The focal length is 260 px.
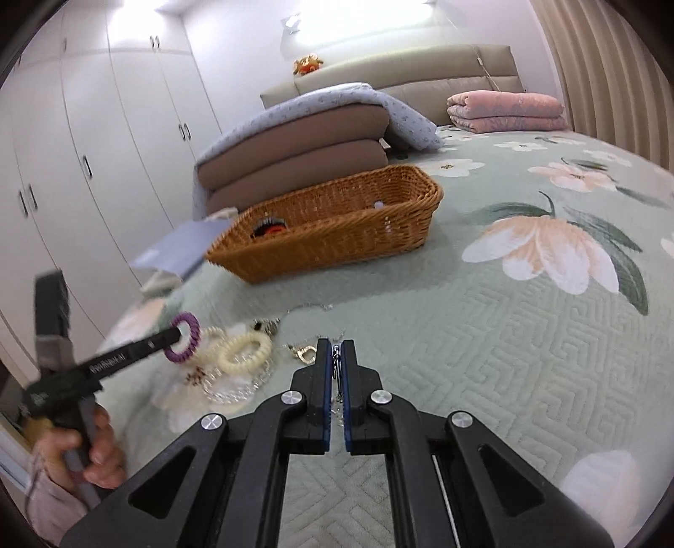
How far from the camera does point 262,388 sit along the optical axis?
184mm

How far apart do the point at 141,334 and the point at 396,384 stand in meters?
0.397

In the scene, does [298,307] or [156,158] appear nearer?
[298,307]

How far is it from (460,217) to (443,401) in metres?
0.253

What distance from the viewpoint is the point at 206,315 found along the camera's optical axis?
0.995 ft

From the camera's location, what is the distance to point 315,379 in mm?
88

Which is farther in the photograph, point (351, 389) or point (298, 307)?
point (298, 307)

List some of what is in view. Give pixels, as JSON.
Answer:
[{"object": "clear beaded bracelet", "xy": [235, 389]}]

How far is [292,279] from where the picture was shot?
30.6cm

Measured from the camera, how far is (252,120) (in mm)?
654

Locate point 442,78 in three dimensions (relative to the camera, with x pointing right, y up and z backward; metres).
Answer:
(0.713, 1.354, -1.227)

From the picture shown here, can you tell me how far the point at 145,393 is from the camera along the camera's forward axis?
0.209 metres

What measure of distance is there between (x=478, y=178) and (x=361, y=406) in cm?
48.8

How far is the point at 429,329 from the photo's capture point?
7.15 inches

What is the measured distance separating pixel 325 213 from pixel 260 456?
388mm

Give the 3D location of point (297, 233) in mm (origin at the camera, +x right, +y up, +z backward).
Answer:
(-38, 46, -251)

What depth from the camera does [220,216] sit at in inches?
25.87
